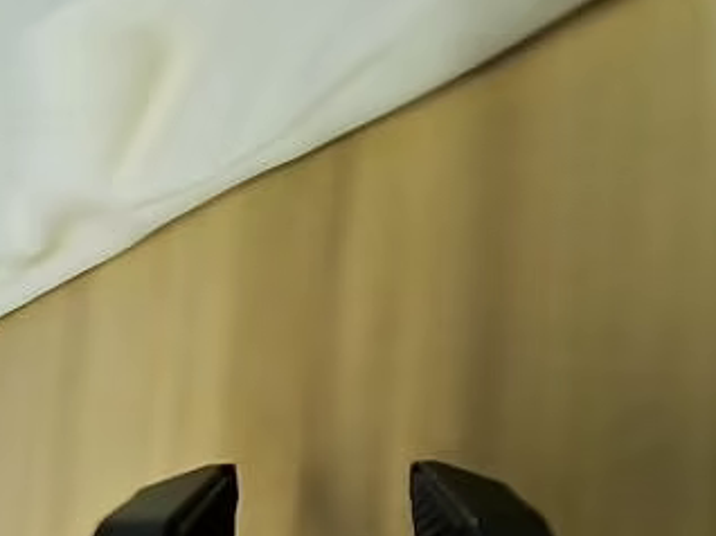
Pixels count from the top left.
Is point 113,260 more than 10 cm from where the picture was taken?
yes
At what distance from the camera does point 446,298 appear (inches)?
4.7 in
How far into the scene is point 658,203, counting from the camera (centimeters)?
10.5 cm
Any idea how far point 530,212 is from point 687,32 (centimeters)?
3.1 cm
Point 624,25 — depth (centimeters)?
11.4 cm
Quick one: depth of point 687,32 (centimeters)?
10.8 cm
